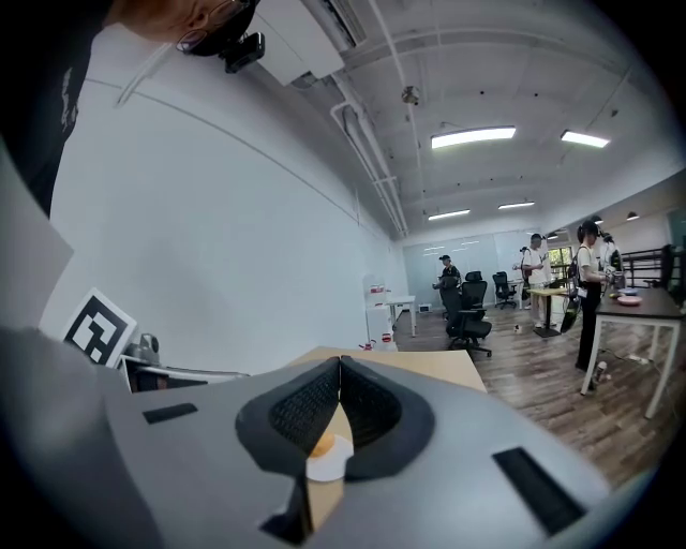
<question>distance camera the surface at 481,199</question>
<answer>3.639m</answer>
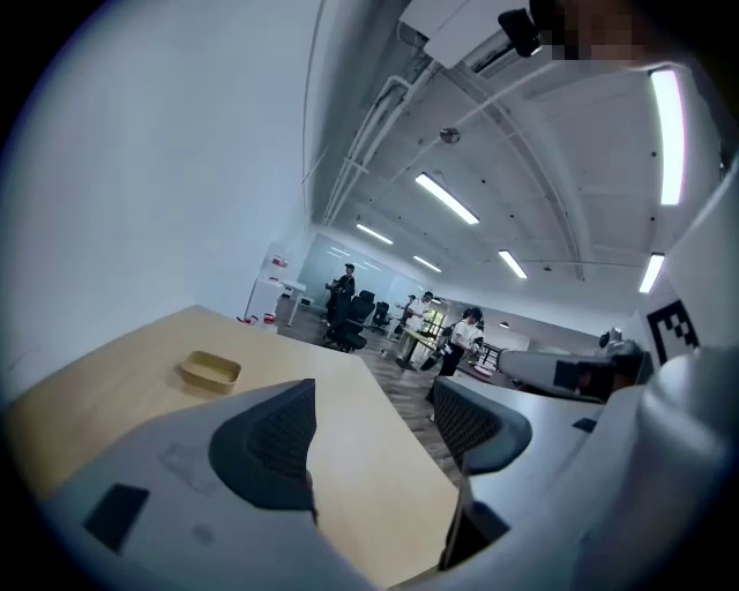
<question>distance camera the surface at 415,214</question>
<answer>4.112m</answer>
